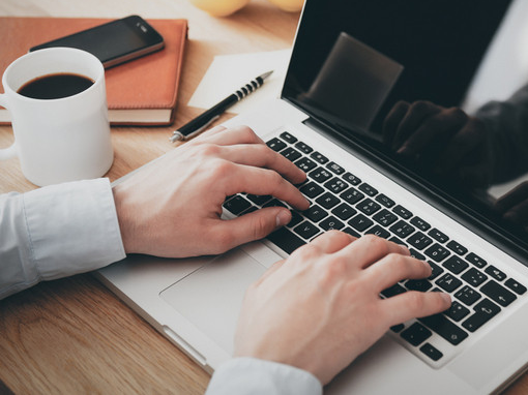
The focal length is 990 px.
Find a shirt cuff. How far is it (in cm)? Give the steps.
Pixel: (72, 228)
Edge pixels: (36, 268), (110, 186)
Apparent size = √((110 − 36)² + (268 − 186)²) = 110 px
Real size ≈ 8.0 cm
Depth = focal length × real size / apparent size = 990 × 8.0 / 110 = 72.0 cm
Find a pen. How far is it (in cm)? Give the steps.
Pixel: (217, 110)
Edge pixels: (170, 141), (273, 70)
Apparent size = √((273 − 170)² + (141 − 70)²) = 125 px
Real size ≈ 10.9 cm
Depth = focal length × real size / apparent size = 990 × 10.9 / 125 = 86.3 cm
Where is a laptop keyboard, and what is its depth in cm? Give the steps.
Pixel: (400, 229)
Edge pixels: (267, 144), (491, 317)
Apparent size = √((491 − 267)² + (317 − 144)²) = 283 px
Real size ≈ 21.9 cm
Depth = focal length × real size / apparent size = 990 × 21.9 / 283 = 76.6 cm
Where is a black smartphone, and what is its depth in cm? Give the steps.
Pixel: (113, 40)
Edge pixels: (29, 50), (163, 38)
Apparent size = √((163 − 29)² + (50 − 38)²) = 135 px
Real size ≈ 12.1 cm
Depth = focal length × real size / apparent size = 990 × 12.1 / 135 = 88.7 cm
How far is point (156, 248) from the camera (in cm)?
72.8
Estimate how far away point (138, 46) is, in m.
0.889
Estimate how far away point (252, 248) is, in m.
0.751
